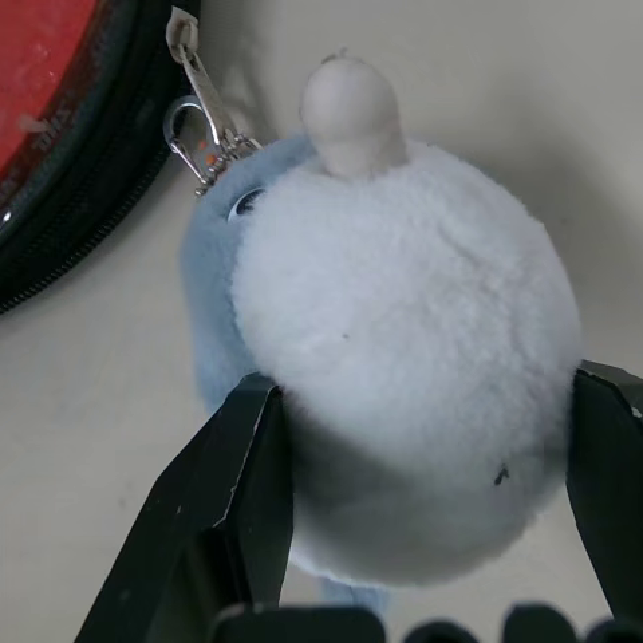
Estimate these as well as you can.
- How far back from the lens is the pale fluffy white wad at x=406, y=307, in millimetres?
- 77 mm.
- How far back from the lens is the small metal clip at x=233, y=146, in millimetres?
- 134 mm.
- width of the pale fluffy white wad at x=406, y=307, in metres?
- 0.049 m.
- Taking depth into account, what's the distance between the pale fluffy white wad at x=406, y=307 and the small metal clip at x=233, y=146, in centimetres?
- 8.1 cm.
